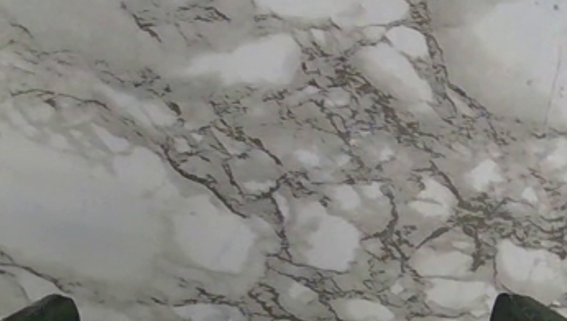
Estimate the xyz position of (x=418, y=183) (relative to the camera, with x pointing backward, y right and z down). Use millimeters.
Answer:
(-276, 53, 9)

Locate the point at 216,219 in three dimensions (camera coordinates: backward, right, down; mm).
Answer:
(-258, -24, 22)

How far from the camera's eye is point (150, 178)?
251mm

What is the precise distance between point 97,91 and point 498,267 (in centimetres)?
17.1

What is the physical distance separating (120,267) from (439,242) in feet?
0.404

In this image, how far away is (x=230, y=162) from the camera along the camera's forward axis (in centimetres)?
25.8

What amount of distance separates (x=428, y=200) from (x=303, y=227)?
52 millimetres

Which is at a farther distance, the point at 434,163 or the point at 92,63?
the point at 434,163

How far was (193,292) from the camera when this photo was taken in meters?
0.257

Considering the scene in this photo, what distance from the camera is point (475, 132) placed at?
281 mm

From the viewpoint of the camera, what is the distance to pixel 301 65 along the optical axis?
0.859 feet

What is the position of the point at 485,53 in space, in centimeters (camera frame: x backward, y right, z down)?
(-28.0, 8.0, -4.2)

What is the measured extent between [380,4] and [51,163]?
0.130 meters

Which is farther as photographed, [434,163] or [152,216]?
[434,163]

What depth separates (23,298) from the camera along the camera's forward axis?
244 millimetres

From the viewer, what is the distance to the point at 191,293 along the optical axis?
10.13 inches

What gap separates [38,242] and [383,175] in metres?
0.127

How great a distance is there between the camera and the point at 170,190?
253 millimetres

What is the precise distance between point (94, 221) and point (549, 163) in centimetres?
18.1

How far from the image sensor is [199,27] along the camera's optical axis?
25.2 centimetres
